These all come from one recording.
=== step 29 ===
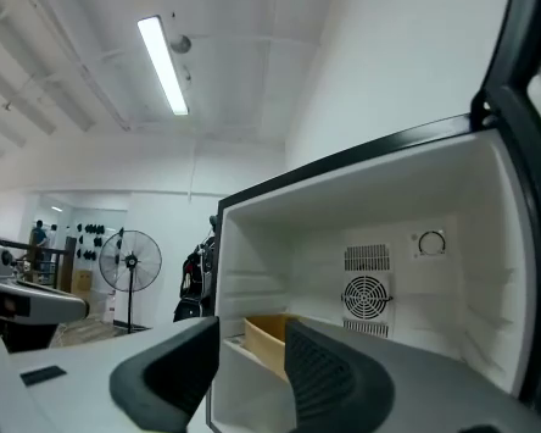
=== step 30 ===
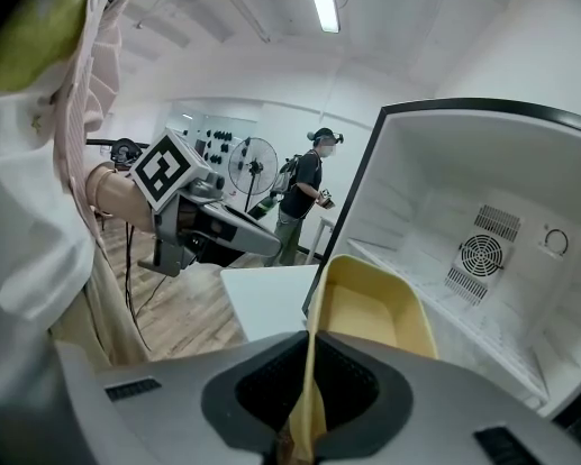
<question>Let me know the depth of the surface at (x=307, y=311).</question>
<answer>36.0 centimetres</answer>
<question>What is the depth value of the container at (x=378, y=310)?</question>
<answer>15.3 centimetres</answer>
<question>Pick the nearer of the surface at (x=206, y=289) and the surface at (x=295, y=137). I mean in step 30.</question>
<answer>the surface at (x=206, y=289)</answer>
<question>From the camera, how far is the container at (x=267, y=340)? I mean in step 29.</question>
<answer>20.2 centimetres</answer>
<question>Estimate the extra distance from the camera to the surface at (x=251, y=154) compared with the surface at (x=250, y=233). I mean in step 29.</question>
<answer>257.8 centimetres</answer>
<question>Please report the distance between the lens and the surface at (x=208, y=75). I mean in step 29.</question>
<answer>183.0 centimetres</answer>
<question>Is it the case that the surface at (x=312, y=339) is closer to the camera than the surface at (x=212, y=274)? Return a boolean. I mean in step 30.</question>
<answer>true</answer>
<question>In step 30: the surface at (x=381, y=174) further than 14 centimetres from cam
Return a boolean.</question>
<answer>true</answer>
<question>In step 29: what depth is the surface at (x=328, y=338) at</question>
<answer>7.1 centimetres</answer>
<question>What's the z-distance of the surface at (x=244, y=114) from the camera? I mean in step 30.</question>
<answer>333.1 centimetres</answer>
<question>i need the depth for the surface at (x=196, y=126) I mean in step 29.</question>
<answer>267.9 centimetres</answer>
